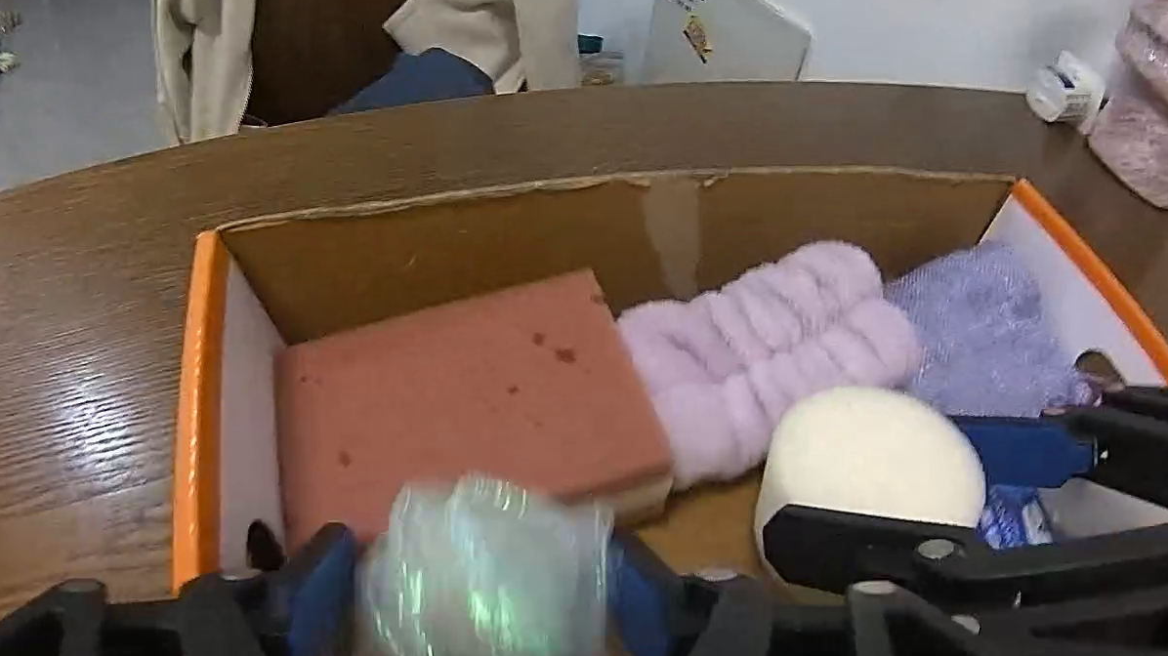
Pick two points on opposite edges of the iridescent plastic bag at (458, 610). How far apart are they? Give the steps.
True size ≈ 4.6 cm
Edge pixels: (356, 607), (606, 615)
Apparent size = √((606 − 356)² + (615 − 607)²) = 250 px
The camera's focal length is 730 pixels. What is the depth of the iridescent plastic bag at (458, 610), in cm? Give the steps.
Depth = focal length × true size ÷ apparent size = 730 × 4.6 ÷ 250 = 13.4 cm
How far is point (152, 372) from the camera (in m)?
0.248
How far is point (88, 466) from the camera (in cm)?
22.0
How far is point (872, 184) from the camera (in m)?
0.240
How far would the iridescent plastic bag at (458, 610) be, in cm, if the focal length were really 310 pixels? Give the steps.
Depth = focal length × true size ÷ apparent size = 310 × 4.6 ÷ 250 = 5.7 cm
